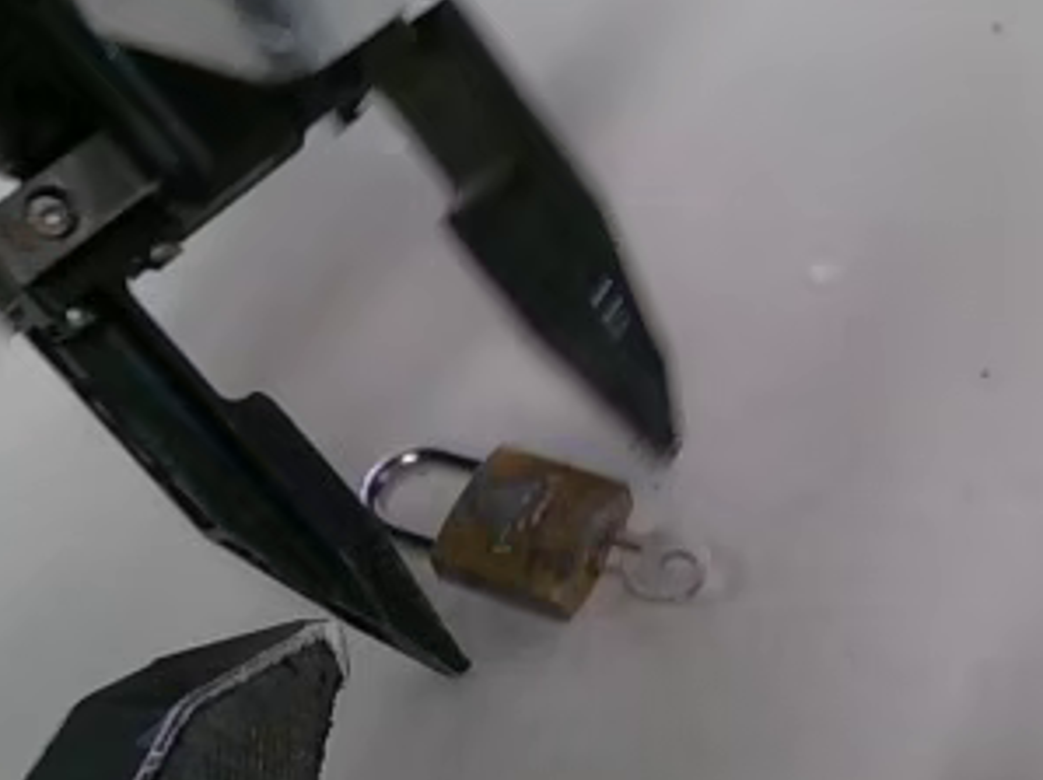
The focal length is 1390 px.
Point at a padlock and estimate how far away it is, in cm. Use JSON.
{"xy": [530, 540], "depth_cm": 20.1}
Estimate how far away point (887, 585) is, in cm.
19.3
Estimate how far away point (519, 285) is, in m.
0.187
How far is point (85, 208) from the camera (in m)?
0.146
